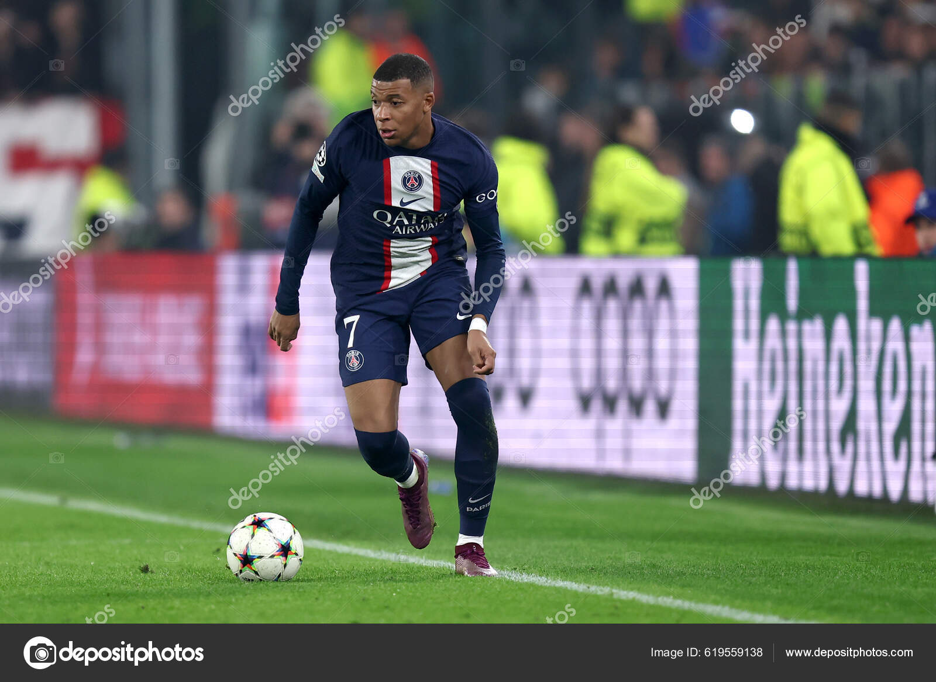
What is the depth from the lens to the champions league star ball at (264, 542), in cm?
644.9
